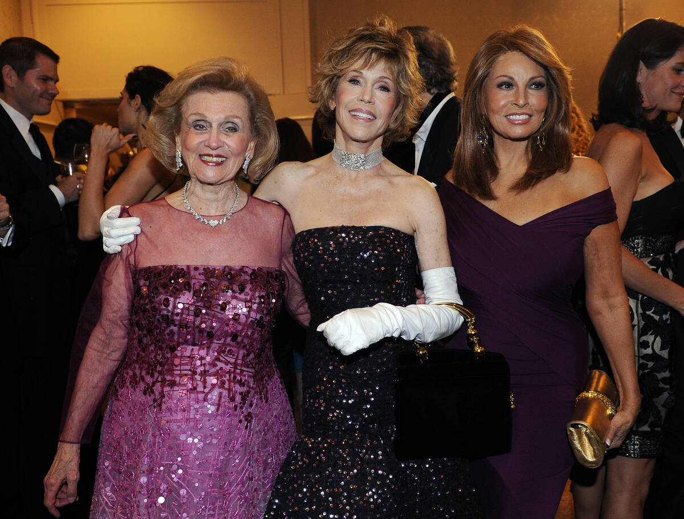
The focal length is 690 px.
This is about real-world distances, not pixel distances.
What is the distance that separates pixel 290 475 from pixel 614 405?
100cm

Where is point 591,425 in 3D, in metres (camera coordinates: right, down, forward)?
(0.70, 0.47, 1.95)

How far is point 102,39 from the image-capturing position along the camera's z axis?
642cm

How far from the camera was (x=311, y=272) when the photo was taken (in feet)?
6.53

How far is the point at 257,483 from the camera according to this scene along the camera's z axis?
1868 mm

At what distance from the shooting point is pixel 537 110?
2150 millimetres

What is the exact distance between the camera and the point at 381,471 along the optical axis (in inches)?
72.7

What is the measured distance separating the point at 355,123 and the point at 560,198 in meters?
0.67

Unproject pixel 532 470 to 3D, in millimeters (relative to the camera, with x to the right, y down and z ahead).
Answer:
(557, 619, 2023)

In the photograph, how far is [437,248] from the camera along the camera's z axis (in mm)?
2010

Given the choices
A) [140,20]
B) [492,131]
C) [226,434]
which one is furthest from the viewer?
[140,20]

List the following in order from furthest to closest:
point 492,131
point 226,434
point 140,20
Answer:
point 140,20, point 492,131, point 226,434

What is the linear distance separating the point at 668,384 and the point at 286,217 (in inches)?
64.1

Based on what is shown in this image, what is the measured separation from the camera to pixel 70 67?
21.0 ft

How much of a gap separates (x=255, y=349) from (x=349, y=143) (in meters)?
0.68

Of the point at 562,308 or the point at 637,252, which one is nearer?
the point at 562,308

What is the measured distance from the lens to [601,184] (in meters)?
2.13

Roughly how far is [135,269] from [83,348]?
326mm

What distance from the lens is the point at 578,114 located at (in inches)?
126

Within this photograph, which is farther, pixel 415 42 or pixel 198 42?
pixel 198 42

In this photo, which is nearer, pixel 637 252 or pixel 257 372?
pixel 257 372

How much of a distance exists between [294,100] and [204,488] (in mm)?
5143

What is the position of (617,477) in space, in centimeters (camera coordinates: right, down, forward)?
(105, 83, 262)
